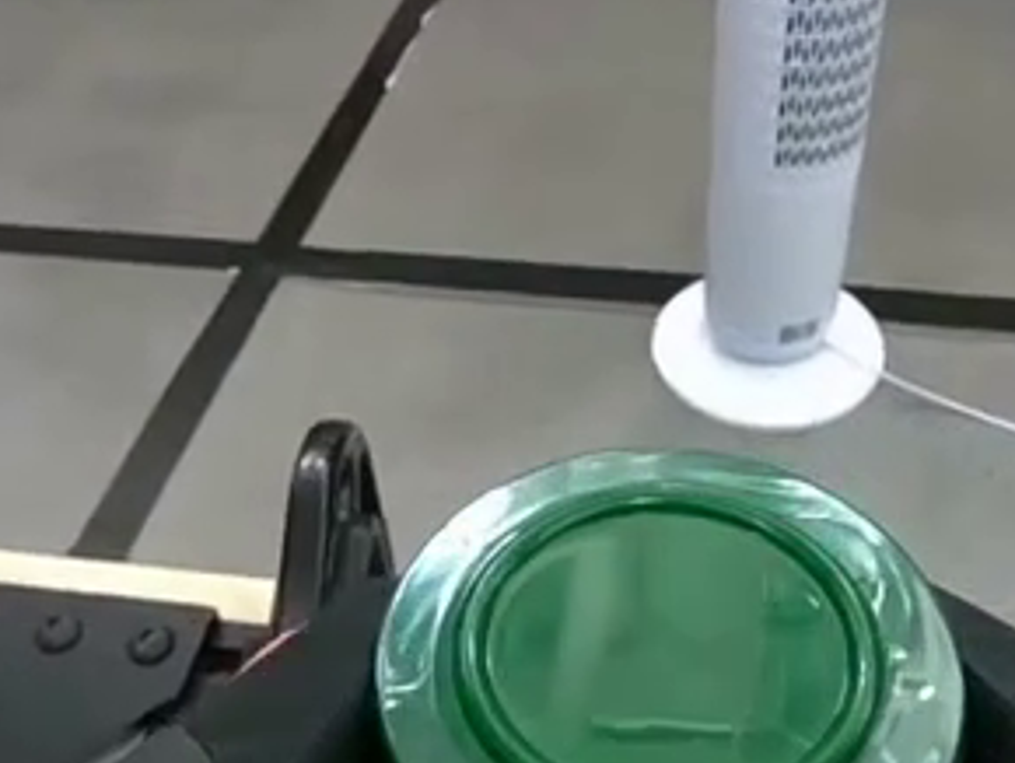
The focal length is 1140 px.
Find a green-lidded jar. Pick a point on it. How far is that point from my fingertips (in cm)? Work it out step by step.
Where the fingertips would meet: pixel (651, 630), depth ≈ 11.0 cm
Green-lidded jar: pixel (670, 677), depth ≈ 8.1 cm
Ahead = object depth − fingertip depth = 8.1 − 11.0 = -2.9 cm
Right of the fingertips ≈ -0.1 cm
Down from the fingertips ≈ -0.2 cm
Distance = √(ahead² + right² + down²) = √((-2.9)² + (-0.1)² + (-0.2)²) = 2.9 cm
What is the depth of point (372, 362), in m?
1.543
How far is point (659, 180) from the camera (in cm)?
177.1
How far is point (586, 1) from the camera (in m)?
2.184
